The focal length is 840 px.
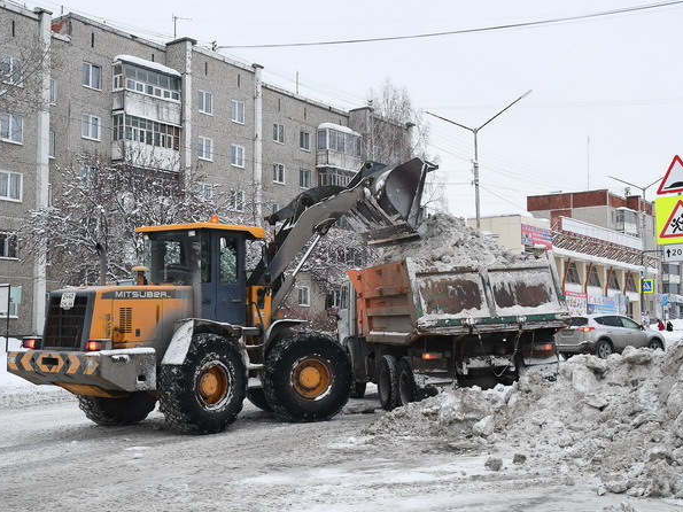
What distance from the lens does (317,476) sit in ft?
25.9

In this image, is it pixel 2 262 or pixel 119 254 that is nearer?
pixel 119 254

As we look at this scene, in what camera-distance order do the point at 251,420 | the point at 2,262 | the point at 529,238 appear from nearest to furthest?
the point at 251,420 < the point at 2,262 < the point at 529,238

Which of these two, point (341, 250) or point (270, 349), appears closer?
point (270, 349)

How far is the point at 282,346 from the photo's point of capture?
470 inches

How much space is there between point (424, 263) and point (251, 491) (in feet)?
18.6

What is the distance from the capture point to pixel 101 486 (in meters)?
7.74

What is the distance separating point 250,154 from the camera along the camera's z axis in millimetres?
50743

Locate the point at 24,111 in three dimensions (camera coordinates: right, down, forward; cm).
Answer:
(-1400, -637, 3752)

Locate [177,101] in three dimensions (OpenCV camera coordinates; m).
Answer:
(-8.76, -8.24, 45.20)

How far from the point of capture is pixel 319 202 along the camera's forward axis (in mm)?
13014

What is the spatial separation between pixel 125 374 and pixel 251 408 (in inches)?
163

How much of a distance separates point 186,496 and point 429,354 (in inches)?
226

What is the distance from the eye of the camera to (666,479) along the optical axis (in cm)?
649

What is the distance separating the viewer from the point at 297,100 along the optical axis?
54615 millimetres

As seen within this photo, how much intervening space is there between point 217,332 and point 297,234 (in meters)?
2.07

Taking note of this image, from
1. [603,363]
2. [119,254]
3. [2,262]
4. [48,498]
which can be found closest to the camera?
[48,498]

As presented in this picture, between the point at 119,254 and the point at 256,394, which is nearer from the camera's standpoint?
the point at 256,394

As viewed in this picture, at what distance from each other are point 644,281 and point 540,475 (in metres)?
28.5

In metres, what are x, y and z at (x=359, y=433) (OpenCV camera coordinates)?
(0.23, 2.25, 10.70)

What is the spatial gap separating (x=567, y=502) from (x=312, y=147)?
49.8 meters

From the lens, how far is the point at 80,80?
134 feet

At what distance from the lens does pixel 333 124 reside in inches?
2169
